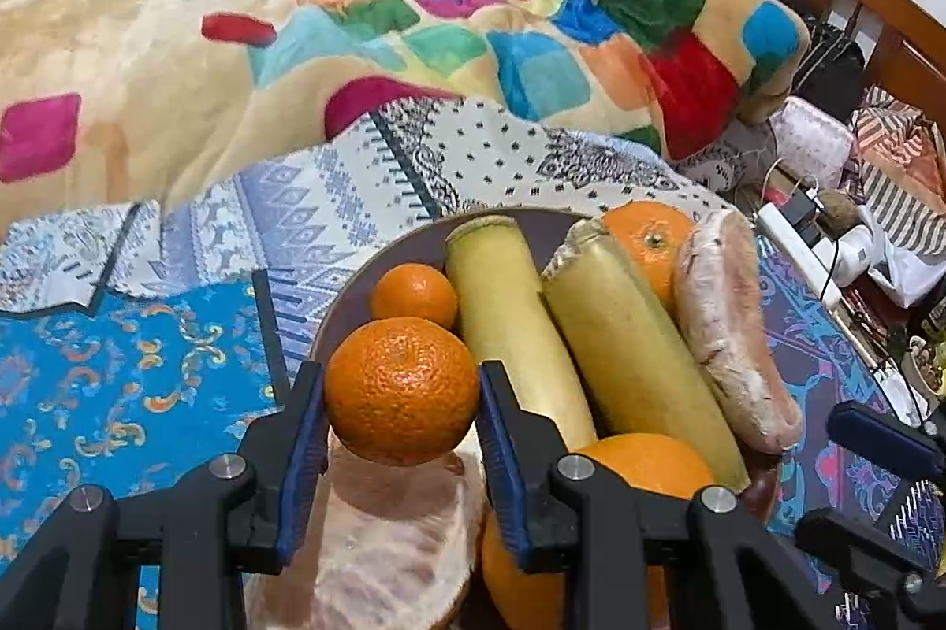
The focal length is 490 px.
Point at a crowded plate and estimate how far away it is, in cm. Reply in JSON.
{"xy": [352, 287], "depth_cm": 19.4}
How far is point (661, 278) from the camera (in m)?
0.168
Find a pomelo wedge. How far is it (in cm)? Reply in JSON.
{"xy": [730, 327], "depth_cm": 13.7}
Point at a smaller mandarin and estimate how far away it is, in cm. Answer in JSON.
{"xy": [414, 294], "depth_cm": 17.2}
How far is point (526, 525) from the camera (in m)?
0.066
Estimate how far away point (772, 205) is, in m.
0.554
